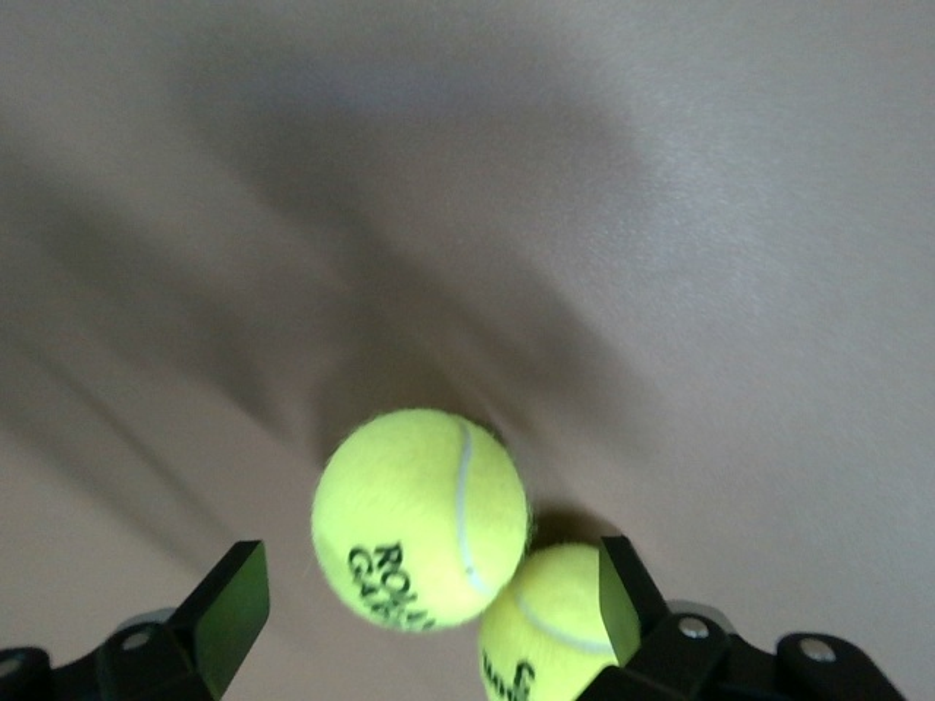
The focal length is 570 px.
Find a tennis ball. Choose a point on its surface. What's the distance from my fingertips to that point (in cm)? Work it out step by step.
Where the fingertips would meet: pixel (433, 558), depth ≈ 16.4 cm
Tennis ball: pixel (422, 520), depth ≈ 14.6 cm
Forward = object depth - fingertip depth = 14.6 - 16.4 = -1.8 cm
Right of the fingertips ≈ -0.2 cm
Down from the fingertips ≈ -1.6 cm
Straight-line distance = √(forward² + right² + down²) = √((-1.8)² + (-0.2)² + (-1.6)²) = 2.4 cm
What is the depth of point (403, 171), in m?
0.17
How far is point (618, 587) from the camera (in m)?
0.13
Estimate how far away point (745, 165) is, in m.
0.16
